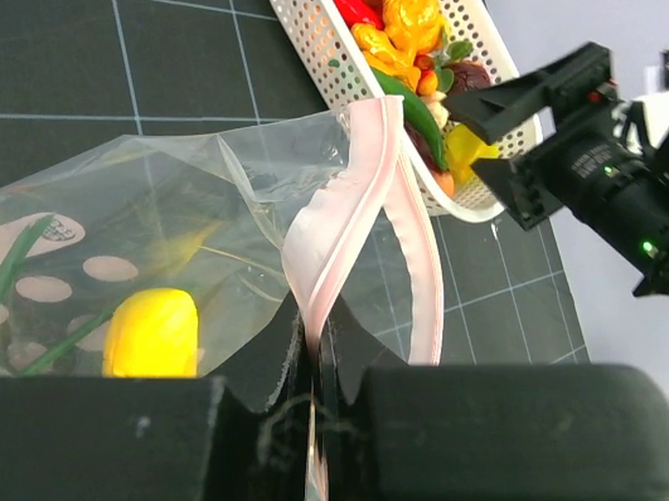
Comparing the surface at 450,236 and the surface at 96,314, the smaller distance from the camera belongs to the surface at 96,314.
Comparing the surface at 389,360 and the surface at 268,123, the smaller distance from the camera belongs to the surface at 389,360.
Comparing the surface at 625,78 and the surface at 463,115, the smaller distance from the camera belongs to the surface at 463,115.
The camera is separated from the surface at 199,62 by 41.9 centimeters.
